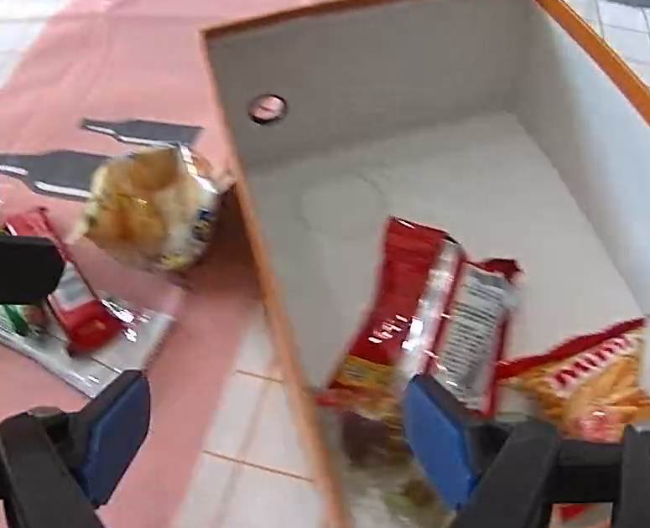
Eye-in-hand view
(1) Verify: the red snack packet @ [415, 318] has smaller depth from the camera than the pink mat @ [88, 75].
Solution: yes
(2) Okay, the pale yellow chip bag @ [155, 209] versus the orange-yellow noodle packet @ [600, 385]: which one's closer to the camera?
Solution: the orange-yellow noodle packet
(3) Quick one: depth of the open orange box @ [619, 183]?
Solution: 0.343 metres
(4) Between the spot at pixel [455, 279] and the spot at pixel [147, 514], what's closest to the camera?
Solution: the spot at pixel [147, 514]
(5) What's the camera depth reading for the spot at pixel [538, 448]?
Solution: 0.086 metres
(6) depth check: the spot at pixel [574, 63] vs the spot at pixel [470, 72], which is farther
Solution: the spot at pixel [470, 72]
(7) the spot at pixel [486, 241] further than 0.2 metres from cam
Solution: yes
